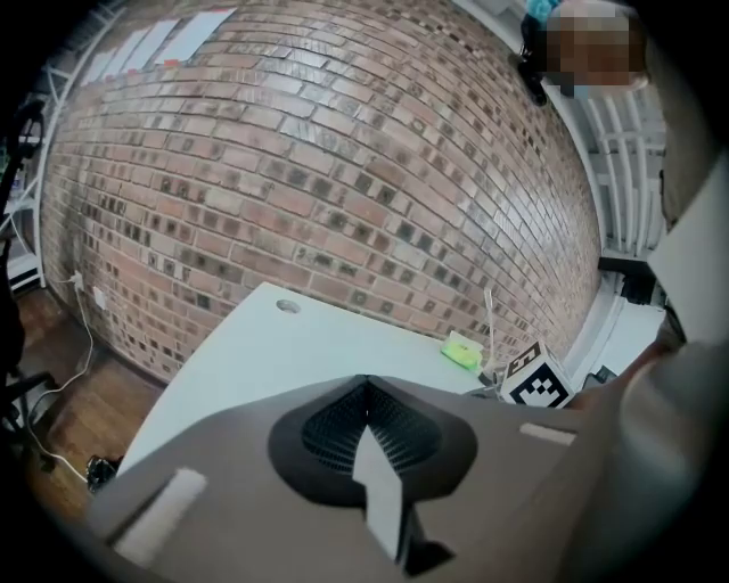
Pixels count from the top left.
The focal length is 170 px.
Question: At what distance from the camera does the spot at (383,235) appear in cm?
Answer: 46.9 cm

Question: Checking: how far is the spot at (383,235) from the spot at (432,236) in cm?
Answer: 16.1 cm

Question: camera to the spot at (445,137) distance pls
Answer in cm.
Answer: 39.5 cm

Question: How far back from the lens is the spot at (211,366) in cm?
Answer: 16.1 cm

